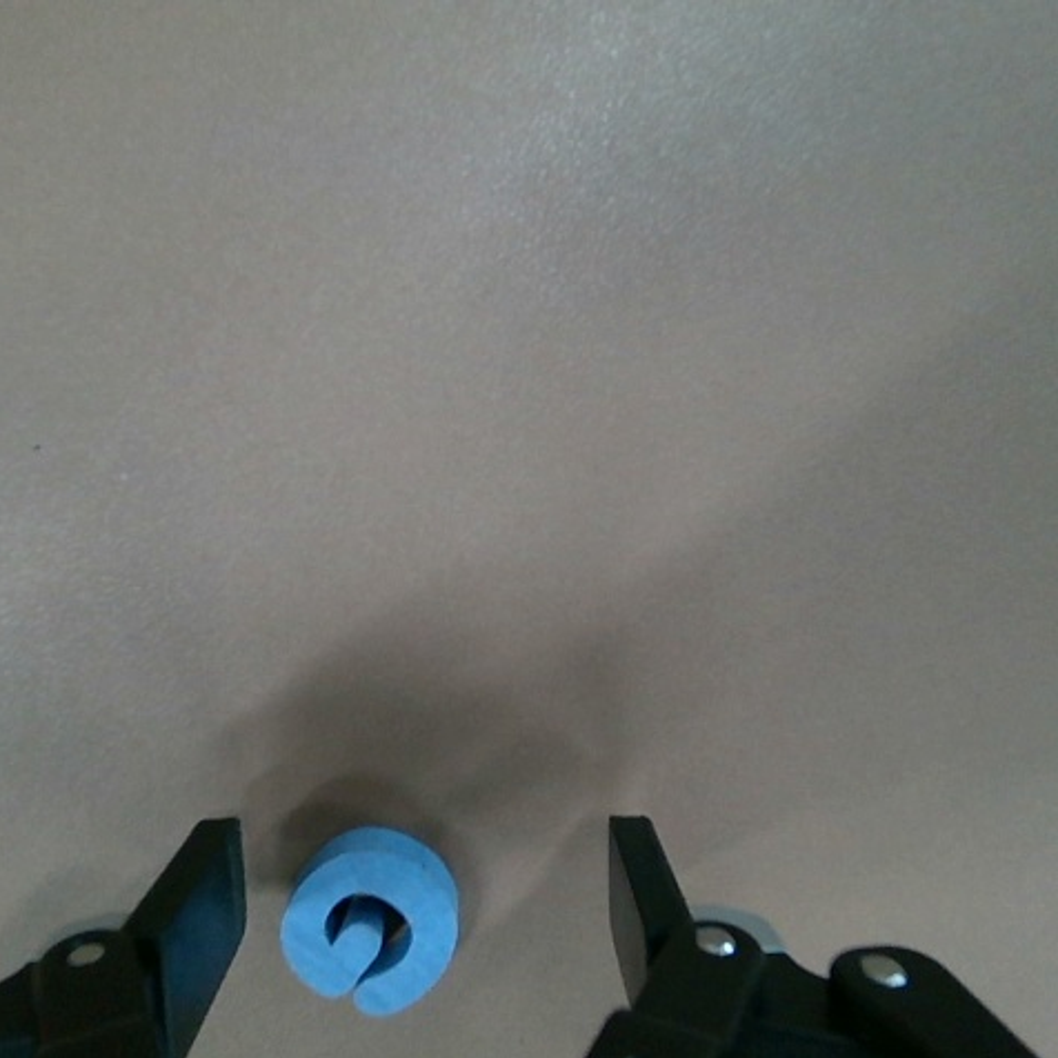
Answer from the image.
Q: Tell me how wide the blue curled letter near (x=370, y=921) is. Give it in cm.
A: 3.0
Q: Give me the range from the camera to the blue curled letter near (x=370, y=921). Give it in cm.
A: 15.6
